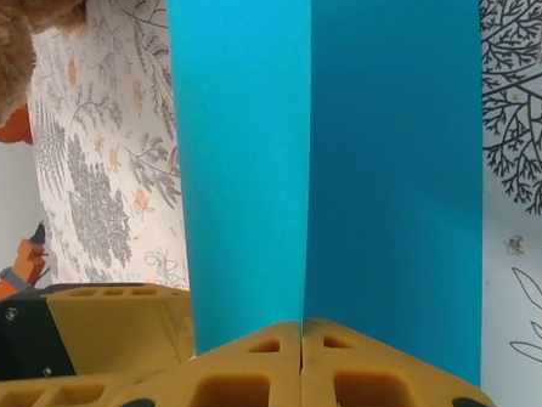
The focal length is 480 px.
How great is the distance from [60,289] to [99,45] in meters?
0.17

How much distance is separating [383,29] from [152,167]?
179mm

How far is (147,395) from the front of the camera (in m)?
0.07

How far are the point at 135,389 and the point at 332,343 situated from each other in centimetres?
3.3

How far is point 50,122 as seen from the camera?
0.45 metres

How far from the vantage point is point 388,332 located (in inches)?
5.05

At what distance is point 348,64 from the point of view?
0.402 feet

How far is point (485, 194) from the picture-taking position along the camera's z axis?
10.6 cm

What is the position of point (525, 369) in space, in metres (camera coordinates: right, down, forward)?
(0.058, 0.038, 0.107)

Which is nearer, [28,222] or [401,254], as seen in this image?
[401,254]

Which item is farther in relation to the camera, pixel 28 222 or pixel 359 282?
pixel 28 222

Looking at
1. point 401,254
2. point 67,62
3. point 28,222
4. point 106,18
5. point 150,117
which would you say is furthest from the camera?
point 28,222

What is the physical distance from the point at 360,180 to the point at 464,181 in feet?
0.09

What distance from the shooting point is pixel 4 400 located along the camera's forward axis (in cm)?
10.8

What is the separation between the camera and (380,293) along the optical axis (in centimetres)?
12.7

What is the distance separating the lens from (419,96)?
11.0cm

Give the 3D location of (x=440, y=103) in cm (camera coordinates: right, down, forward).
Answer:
(3.9, -2.3, 10.8)

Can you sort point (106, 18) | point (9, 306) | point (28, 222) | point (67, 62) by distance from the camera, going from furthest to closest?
point (28, 222) → point (67, 62) → point (106, 18) → point (9, 306)

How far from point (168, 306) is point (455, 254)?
0.381ft

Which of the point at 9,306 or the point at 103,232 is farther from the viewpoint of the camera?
the point at 103,232

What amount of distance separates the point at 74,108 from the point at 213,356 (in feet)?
1.12

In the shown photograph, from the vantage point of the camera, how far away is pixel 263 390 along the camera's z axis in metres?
0.07

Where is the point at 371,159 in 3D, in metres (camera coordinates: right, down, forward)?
(0.026, -0.011, 0.123)
